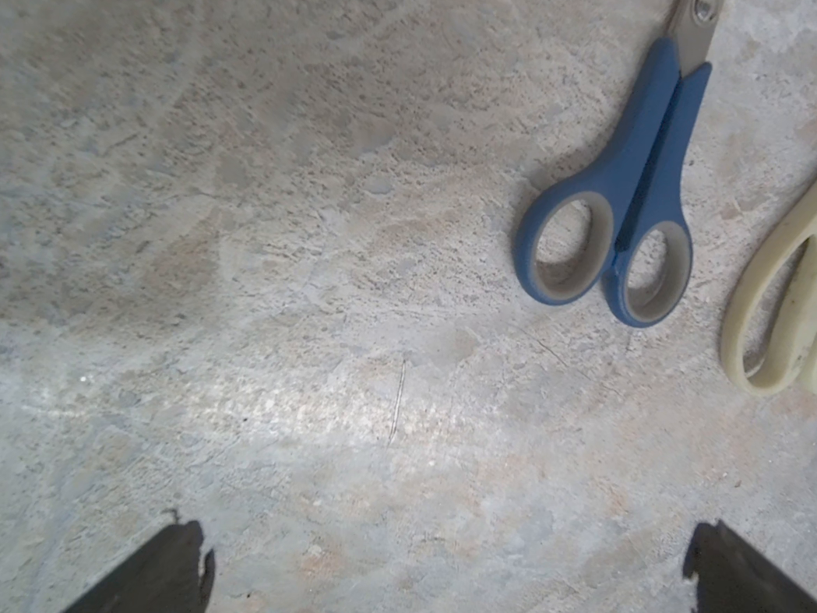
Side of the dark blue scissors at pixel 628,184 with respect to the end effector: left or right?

Right

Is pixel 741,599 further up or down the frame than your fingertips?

Down

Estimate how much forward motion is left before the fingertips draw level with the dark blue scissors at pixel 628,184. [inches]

3.2 inches

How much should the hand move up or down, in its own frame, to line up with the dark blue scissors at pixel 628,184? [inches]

Up by 1.3 inches

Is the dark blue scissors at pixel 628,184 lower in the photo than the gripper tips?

No

